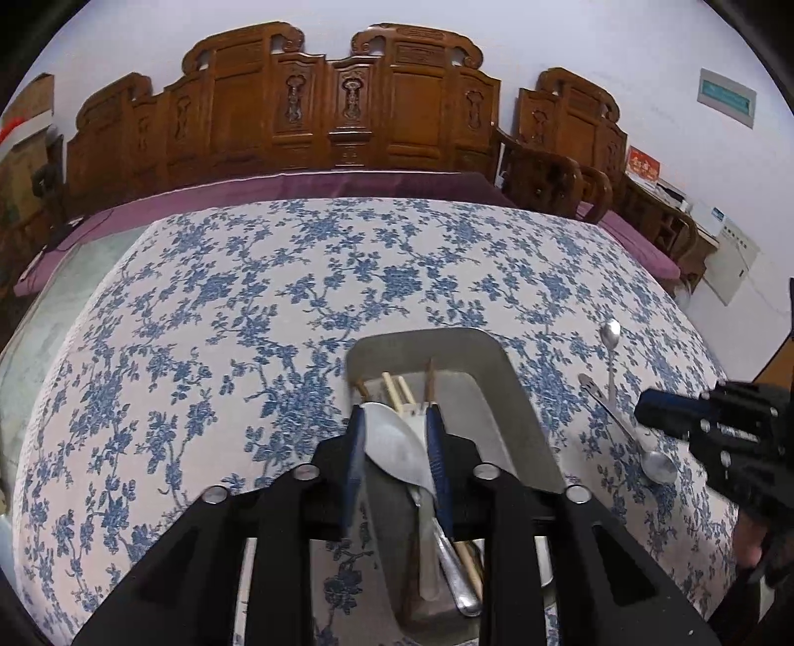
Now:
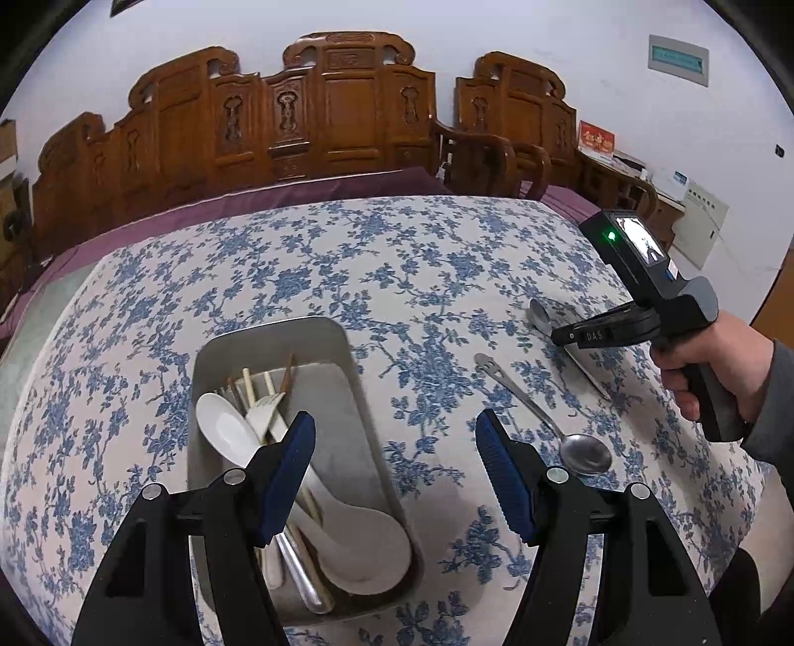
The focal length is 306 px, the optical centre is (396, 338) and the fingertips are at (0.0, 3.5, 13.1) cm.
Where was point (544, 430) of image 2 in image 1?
[630, 445]
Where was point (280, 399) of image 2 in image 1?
[426, 409]
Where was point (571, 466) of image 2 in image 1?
[650, 477]
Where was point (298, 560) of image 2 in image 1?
[455, 564]
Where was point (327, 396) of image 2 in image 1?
[465, 406]
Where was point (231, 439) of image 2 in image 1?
[396, 452]
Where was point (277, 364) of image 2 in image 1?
[409, 369]
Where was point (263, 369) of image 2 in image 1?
[396, 373]
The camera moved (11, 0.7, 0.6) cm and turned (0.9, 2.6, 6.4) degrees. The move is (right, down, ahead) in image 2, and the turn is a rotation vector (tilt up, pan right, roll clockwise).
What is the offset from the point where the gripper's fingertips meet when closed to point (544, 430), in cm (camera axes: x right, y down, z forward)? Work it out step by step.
Same point in image 1: (630, 445)
Lens distortion: too large to triangulate
Depth by eye: about 23.2 cm
Right of the camera: about 12.7 cm
Down from the camera: about 7.9 cm
Offset = (right, down, depth) - fingertips = (12.7, 7.9, 23.2) - (0.0, 3.5, 13.1) = (12.7, 4.4, 10.1) cm
If I closed now, would that point be between the fingertips? no
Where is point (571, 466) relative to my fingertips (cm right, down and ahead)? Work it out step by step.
Same point in image 1: (650, 477)
Lens distortion: too large to triangulate
Depth by eye: about 20.0 cm
Right of the camera: about 14.0 cm
Down from the camera: about 10.2 cm
Offset = (right, down, depth) - fingertips = (14.0, 10.2, 20.0) - (0.0, 3.5, 13.1) = (14.0, 6.7, 6.9) cm
If I closed now, would that point be between the fingertips? no
